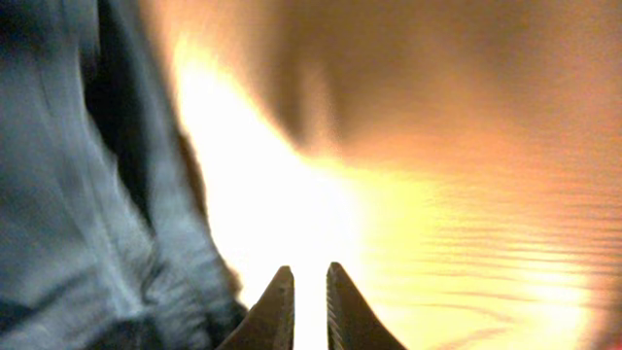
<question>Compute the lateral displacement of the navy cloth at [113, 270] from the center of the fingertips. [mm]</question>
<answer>Left: 93 millimeters.</answer>
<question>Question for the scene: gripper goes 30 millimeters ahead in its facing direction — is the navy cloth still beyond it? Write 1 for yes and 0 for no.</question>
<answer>1</answer>
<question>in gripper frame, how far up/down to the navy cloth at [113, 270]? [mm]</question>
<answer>Down: 32 millimeters.</answer>
